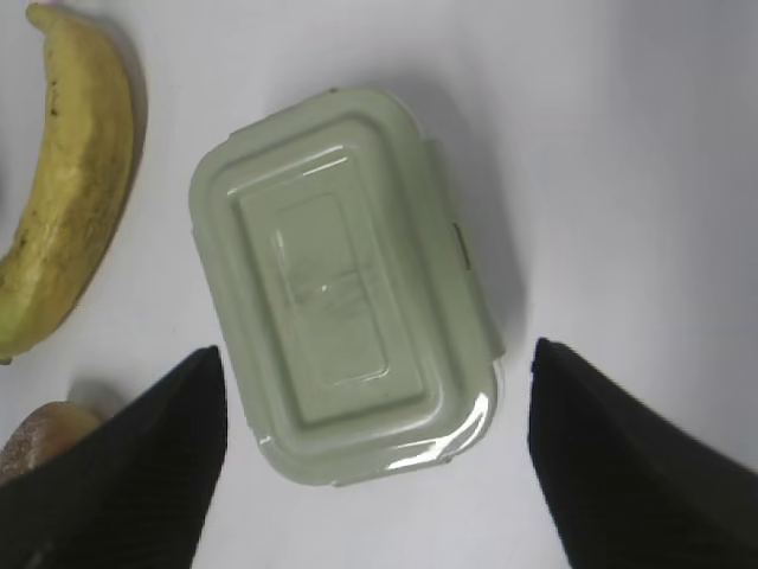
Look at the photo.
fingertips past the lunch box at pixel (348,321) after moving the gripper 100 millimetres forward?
Yes
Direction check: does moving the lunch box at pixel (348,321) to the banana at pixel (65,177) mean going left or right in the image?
Left
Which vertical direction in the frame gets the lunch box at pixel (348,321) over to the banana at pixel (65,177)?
Up
